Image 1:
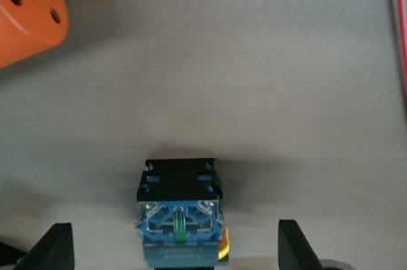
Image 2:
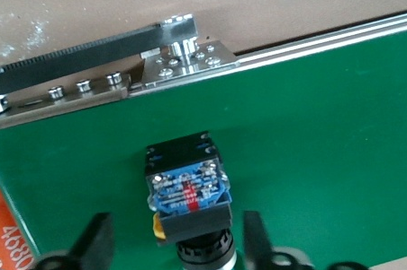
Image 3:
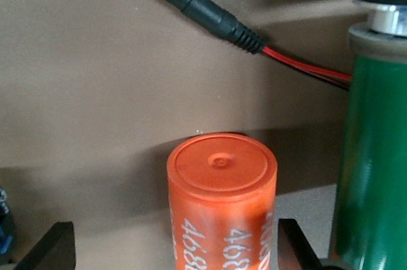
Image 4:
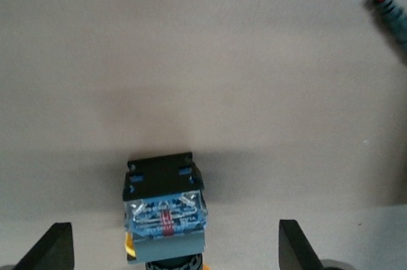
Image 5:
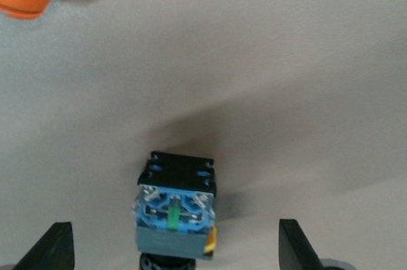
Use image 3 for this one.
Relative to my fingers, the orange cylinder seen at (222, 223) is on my right.
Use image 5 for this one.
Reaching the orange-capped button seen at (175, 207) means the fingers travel 0.001 metres left, 0.014 metres up and 0.008 metres back.
